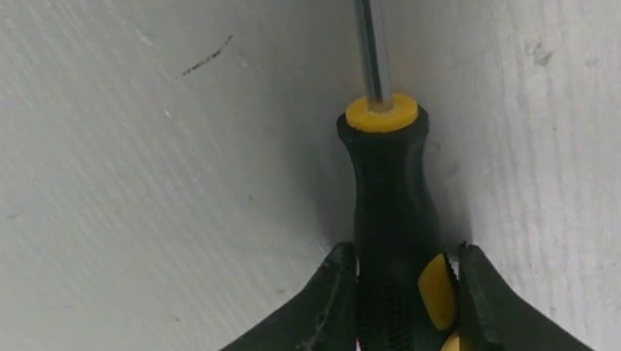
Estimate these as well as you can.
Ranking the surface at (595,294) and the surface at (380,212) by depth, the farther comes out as the surface at (595,294).
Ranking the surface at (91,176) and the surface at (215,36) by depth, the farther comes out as the surface at (91,176).
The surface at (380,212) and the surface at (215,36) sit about 4.8 cm from each other.
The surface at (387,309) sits 13.2 cm from the camera.
